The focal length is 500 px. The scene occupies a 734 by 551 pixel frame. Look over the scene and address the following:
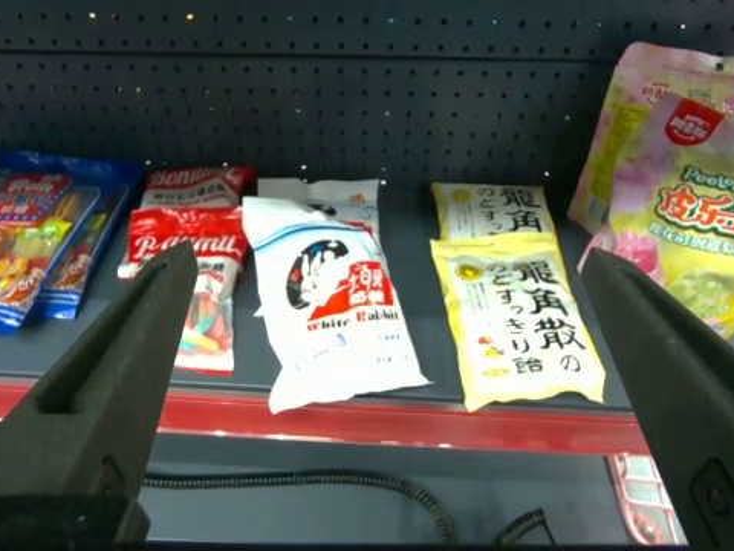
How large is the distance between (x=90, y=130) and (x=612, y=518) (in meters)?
0.824

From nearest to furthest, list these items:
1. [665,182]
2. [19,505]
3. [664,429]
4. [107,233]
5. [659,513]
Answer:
[19,505] → [664,429] → [665,182] → [107,233] → [659,513]

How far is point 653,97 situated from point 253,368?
417mm

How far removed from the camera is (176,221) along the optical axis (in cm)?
48.2

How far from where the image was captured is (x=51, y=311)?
0.442 metres

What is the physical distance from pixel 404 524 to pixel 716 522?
66.3cm

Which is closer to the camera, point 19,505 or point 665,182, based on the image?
point 19,505

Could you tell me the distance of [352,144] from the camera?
53.4 centimetres

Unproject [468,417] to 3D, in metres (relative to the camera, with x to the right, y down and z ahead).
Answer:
(0.082, 0.114, 0.400)

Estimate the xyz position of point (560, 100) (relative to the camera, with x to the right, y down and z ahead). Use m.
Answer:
(0.189, -0.171, 0.491)

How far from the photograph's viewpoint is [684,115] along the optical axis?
15.53 inches

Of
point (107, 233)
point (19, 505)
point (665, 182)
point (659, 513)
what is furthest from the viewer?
point (659, 513)

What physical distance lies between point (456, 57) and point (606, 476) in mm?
620

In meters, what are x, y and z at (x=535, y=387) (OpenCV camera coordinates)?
(0.132, 0.089, 0.392)

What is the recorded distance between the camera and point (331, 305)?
16.23 inches

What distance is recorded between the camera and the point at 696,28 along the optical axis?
0.440 metres

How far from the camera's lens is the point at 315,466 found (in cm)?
71.0

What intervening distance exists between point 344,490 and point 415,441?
33.2 cm

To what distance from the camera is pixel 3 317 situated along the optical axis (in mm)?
414

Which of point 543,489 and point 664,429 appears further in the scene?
point 543,489

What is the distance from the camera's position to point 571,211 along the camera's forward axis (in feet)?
1.791

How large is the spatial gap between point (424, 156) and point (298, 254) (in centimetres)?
20.1
